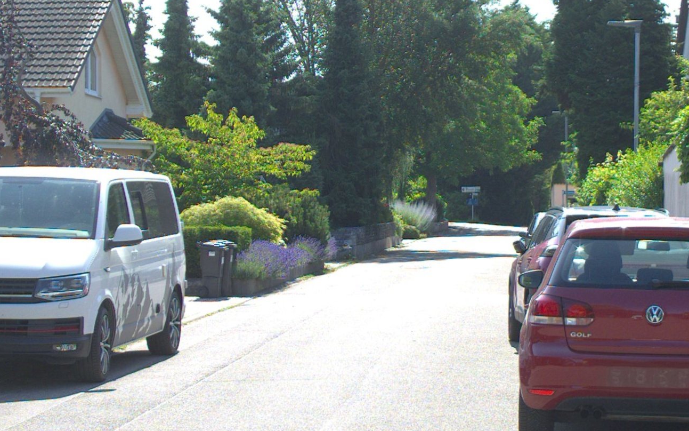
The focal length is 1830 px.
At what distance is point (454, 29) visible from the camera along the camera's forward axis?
197 feet

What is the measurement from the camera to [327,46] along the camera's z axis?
6313 centimetres

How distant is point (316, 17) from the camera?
62.3m

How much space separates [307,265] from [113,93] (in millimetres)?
8175

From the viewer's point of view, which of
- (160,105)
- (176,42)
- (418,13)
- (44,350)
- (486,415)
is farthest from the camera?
(418,13)

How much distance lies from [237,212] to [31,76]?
556 centimetres

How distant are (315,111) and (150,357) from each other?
3852cm

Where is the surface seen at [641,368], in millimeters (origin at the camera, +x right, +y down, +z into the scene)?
(1807, 923, 11089)

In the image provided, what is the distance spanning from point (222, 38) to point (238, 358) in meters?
37.8

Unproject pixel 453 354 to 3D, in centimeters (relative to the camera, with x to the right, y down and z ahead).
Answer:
(111, 141, 1865)

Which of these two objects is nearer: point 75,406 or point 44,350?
point 75,406

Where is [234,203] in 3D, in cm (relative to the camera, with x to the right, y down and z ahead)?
(-221, -24, 3667)

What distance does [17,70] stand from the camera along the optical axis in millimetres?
32164

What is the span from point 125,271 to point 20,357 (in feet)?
4.59

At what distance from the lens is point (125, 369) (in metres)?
17.3

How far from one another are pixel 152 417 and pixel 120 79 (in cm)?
3108

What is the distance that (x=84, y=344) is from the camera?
1580cm

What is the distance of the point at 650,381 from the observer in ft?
36.7

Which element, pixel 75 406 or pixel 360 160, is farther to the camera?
pixel 360 160

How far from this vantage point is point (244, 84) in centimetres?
5359

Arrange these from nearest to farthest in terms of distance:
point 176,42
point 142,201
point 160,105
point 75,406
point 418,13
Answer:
point 75,406 → point 142,201 → point 160,105 → point 176,42 → point 418,13

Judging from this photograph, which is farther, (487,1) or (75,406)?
(487,1)

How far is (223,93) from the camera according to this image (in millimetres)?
52995
